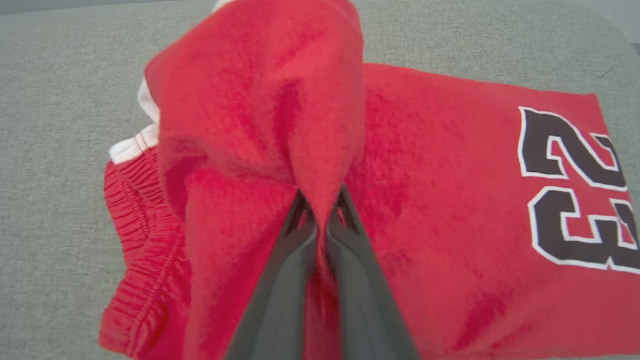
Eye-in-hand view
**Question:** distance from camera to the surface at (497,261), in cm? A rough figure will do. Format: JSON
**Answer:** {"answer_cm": 16}

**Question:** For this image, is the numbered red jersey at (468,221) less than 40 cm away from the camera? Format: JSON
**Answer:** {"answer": true}

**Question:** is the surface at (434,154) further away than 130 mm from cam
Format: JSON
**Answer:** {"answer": true}

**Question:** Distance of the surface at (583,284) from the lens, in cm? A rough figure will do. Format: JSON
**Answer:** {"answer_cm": 16}

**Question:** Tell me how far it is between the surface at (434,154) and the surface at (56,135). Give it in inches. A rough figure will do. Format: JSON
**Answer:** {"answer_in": 10}

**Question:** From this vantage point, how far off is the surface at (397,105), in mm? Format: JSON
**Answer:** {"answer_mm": 186}

